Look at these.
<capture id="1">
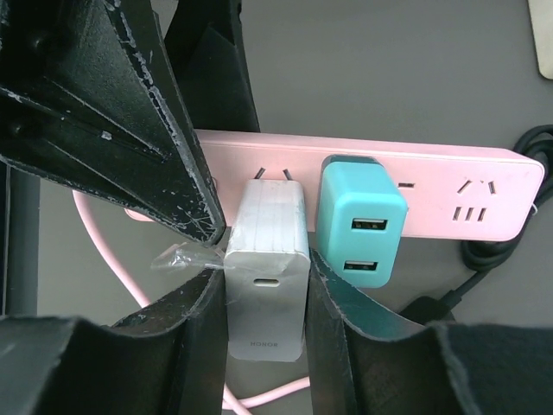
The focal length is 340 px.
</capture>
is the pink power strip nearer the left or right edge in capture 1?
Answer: right
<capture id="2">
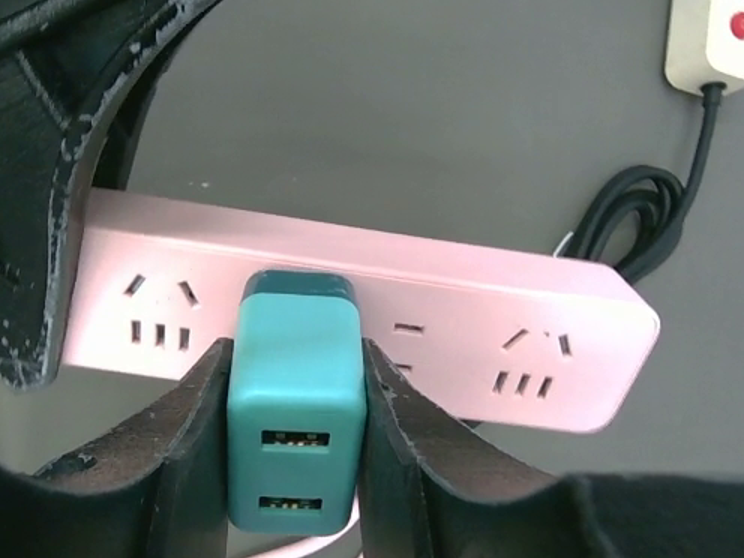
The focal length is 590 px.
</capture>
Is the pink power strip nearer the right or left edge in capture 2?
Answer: right
